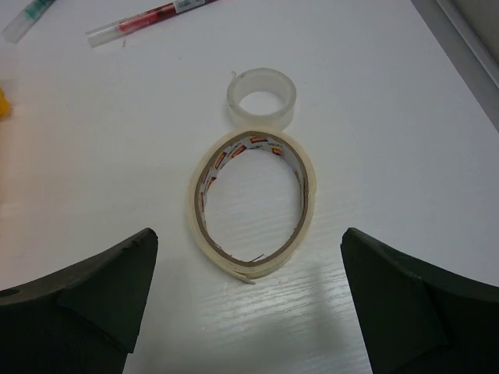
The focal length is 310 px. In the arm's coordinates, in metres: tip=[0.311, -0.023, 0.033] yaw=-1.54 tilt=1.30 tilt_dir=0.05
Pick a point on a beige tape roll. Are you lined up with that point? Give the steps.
Beige tape roll: pixel (199, 204)
Going straight down, the gripper lands at: (254, 259)
Offset right in the image ≈ -0.033 m
Offset up in the image ≈ 0.033 m
Image right, in the arm's axes = (cos(yaw), sin(yaw)) = (cos(-1.54), sin(-1.54)) = (0.031, -1.000)
Image up, in the arm's axes = (-sin(yaw), cos(yaw)) = (1.000, 0.031)
Move = offset right × image right + offset up × image up = -0.033 × (0.031, -1.000) + 0.033 × (1.000, 0.031) = (0.032, 0.034) m
New position = tip + move = (0.311, -0.023) + (0.032, 0.034) = (0.343, 0.011) m
Distance to move = √(0.032² + 0.034²) = 0.047 m
Lined up (within 0.02 m)? 0.047 ≥ 0.02, so no
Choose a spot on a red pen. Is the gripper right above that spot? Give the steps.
Red pen: pixel (148, 16)
Going straight down, the gripper lands at: (254, 259)
Offset right in the image ≈ -0.096 m
Offset up in the image ≈ 0.224 m
Image right, in the arm's axes = (cos(yaw), sin(yaw)) = (cos(-1.54), sin(-1.54)) = (0.031, -1.000)
Image up, in the arm's axes = (-sin(yaw), cos(yaw)) = (1.000, 0.031)
Move = offset right × image right + offset up × image up = -0.096 × (0.031, -1.000) + 0.224 × (1.000, 0.031) = (0.221, 0.103) m
New position = tip + move = (0.311, -0.023) + (0.221, 0.103) = (0.532, 0.080) m
Distance to move = √(0.221² + 0.103²) = 0.244 m
Lined up (within 0.02 m)? 0.244 ≥ 0.02, so no
